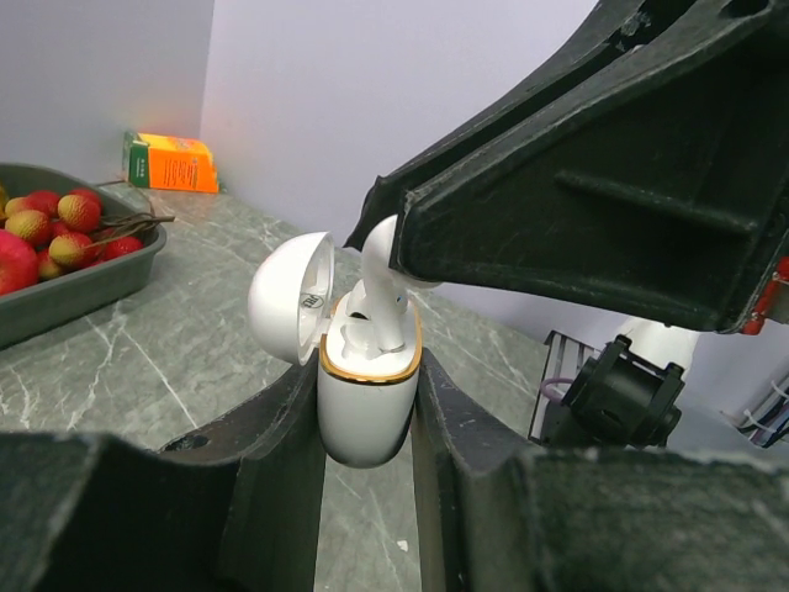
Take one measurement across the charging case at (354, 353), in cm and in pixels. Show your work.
Real size ≈ 5.3 cm
Endpoints: (286, 243), (405, 435)
Size in the image = √((405 - 286)² + (435 - 243)²) = 226 px
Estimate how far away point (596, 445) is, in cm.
45.0
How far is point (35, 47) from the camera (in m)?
0.605
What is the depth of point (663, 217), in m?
0.106
